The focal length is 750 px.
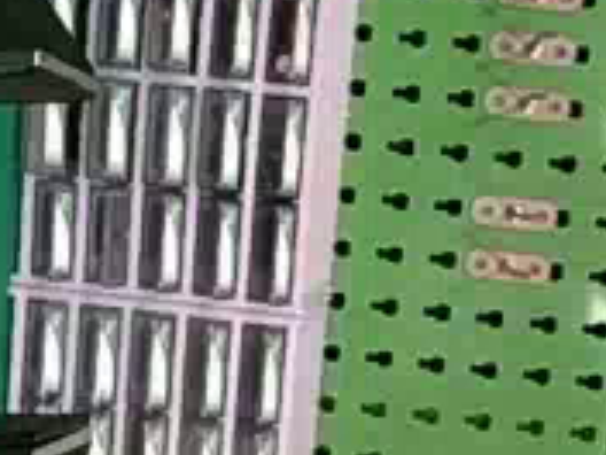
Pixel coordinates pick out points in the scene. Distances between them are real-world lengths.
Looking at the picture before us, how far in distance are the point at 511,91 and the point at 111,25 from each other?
1.249 feet

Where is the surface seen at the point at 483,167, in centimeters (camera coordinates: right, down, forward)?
(18.7, -6.2, 75.3)

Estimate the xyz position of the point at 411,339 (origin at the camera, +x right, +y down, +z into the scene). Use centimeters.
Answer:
(11.6, 11.8, 77.7)

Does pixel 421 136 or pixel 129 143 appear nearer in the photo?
pixel 129 143

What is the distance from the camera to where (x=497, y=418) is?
764 mm

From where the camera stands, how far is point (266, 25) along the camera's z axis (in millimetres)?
615

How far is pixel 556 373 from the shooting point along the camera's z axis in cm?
74.9

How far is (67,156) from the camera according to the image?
0.643 metres

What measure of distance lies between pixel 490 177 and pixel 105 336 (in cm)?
39.8

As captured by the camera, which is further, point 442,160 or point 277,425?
point 442,160

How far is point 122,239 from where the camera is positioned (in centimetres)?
64.5

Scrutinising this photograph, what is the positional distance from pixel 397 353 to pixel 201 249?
0.261 metres

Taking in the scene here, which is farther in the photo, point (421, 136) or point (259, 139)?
point (421, 136)

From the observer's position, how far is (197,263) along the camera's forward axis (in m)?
0.634

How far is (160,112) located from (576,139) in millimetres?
405

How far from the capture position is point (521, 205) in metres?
0.746

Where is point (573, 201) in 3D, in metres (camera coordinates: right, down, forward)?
(0.278, -0.027, 0.736)

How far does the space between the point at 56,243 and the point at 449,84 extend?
15.77 inches

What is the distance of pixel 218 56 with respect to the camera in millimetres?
627

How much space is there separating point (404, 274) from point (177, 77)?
30.5cm

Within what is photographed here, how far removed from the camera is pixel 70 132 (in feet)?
2.119
